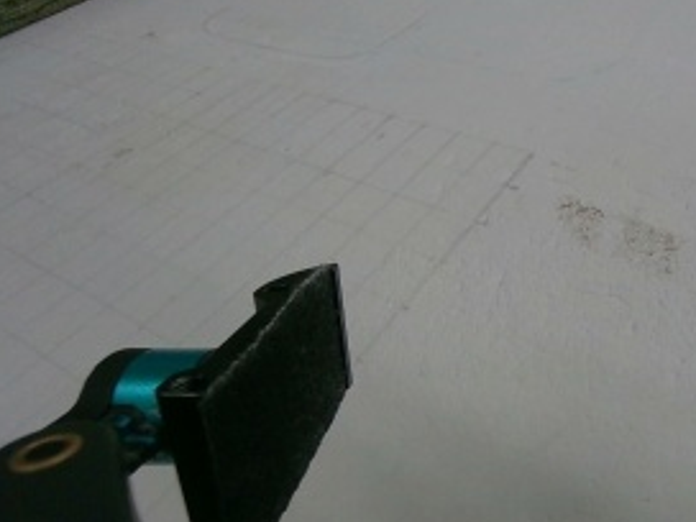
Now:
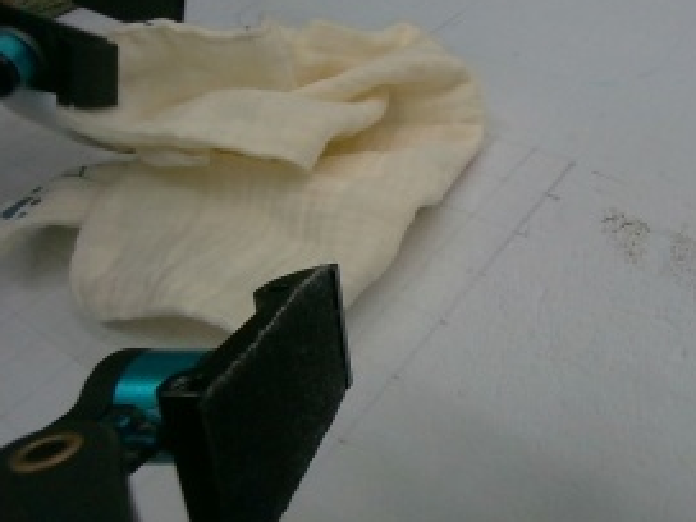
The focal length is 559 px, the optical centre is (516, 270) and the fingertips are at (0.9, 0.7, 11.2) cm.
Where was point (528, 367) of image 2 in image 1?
[486, 345]
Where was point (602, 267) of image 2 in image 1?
[558, 251]
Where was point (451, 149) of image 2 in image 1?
[415, 146]
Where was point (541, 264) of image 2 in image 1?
[499, 250]
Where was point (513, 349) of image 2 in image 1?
[472, 330]
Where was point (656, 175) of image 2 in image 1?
[610, 163]
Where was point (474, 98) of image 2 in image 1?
[437, 97]
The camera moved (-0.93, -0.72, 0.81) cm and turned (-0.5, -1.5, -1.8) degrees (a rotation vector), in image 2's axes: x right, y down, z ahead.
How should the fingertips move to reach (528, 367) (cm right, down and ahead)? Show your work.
In image 1: (486, 345)
Lens distortion: small
Without the rotation = (486, 345) rotated by (0.5, 1.5, 1.8) degrees = (498, 339)
Shift in x = 498 - 528 = -30 px
Pixels from centre = 498 - 516 = -18 px
Depth = (focal length * move right - pixels from centre * move ahead) / shift = (559 * (-0.93) - (-18) * 0.81) / (-30) = (-519.87 - (-14.58)) / (-30) = -505.29 / (-30) = 16.8 cm
Right of the camera = (x - centre x) * depth / focal length = (528 - 516) * 16.8 / 559 = 0.4 cm
Down from the camera = (y - centre y) * depth / focal length = (367 - 270) * 16.8 / 559 = 2.9 cm
From the fingertips = (right, down, depth) - fingertips = (0.4, 2.9, 16.8) - (0.9, 0.7, 11.2) = (-0.5, 2.2, 5.6) cm
Would the fingertips close on that exact spot? no
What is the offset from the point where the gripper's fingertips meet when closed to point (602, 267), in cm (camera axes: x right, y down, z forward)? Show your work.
In image 1: (558, 251)
Lens distortion: small
Without the rotation = (558, 251) rotated by (0.5, 1.5, 1.8) degrees = (573, 248)
Shift in x = 573 - 602 = -29 px
Pixels from centre = 573 - 516 = 57 px
Depth = (focal length * move right - pixels from centre * move ahead) / shift = (559 * (-0.93) - 57 * 0.81) / (-29) = (-519.87 - 46.17) / (-29) = -566.04 / (-29) = 19.5 cm
Right of the camera = (x - centre x) * depth / focal length = (602 - 516) * 19.5 / 559 = 3.0 cm
Down from the camera = (y - centre y) * depth / focal length = (267 - 270) * 19.5 / 559 = -0.1 cm
From the fingertips = (right, down, depth) - fingertips = (3.0, -0.1, 19.5) - (0.9, 0.7, 11.2) = (2.1, -0.8, 8.3) cm
Would the fingertips close on that exact spot? no
